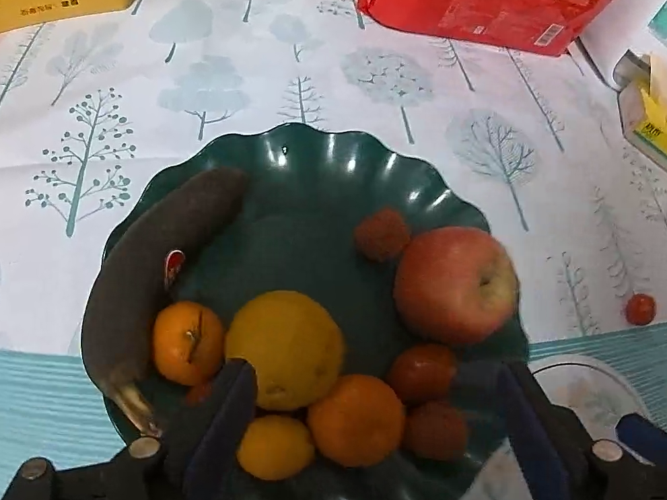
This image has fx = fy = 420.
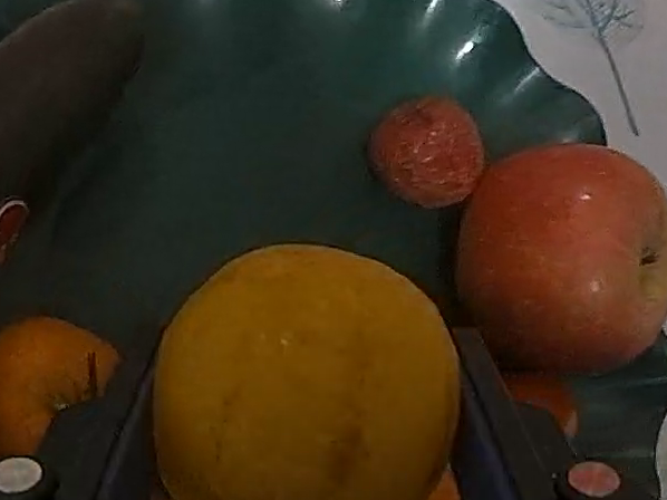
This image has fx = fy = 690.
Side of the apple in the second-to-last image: right.
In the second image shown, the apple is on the right.
